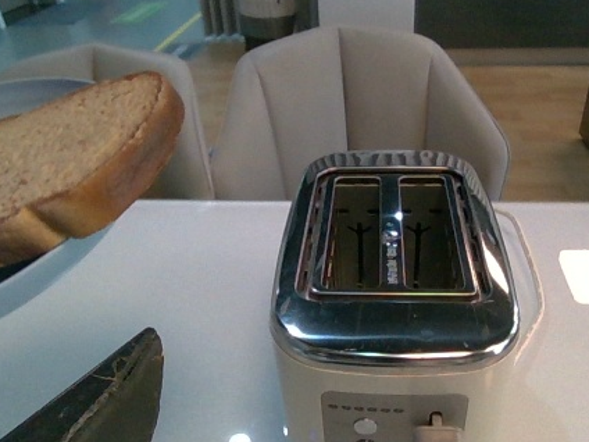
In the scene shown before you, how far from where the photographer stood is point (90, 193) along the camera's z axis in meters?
0.224

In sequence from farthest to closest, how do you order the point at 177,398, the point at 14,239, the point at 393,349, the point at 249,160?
the point at 249,160 > the point at 177,398 > the point at 393,349 > the point at 14,239

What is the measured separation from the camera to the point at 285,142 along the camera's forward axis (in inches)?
36.94

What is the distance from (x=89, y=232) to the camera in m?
0.229

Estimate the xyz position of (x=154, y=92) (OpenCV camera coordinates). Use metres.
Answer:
(-0.064, -0.060, 0.264)

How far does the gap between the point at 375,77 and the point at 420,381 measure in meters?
0.731

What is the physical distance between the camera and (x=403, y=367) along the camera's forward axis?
298 mm

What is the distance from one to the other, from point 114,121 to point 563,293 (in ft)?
1.739

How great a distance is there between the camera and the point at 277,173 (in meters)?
0.935

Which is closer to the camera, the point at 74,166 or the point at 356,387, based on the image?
the point at 74,166

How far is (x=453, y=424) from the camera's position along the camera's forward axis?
1.035 ft

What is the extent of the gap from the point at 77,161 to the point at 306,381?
17.2 centimetres

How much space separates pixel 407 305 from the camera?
1.058 feet

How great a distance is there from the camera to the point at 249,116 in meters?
0.901

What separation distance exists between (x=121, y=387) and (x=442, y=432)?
264 mm

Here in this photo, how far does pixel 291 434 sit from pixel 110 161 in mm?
228

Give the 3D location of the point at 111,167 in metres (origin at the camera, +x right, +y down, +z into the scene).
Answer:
(-0.073, -0.022, 0.230)

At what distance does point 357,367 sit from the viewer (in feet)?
0.992

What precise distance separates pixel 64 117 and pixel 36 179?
54 millimetres

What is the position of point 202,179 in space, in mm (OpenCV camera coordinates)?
(-139, -62, 857)

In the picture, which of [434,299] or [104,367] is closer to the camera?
[104,367]

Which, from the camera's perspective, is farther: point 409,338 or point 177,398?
point 177,398

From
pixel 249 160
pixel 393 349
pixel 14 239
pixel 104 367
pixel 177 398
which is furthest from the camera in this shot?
pixel 249 160
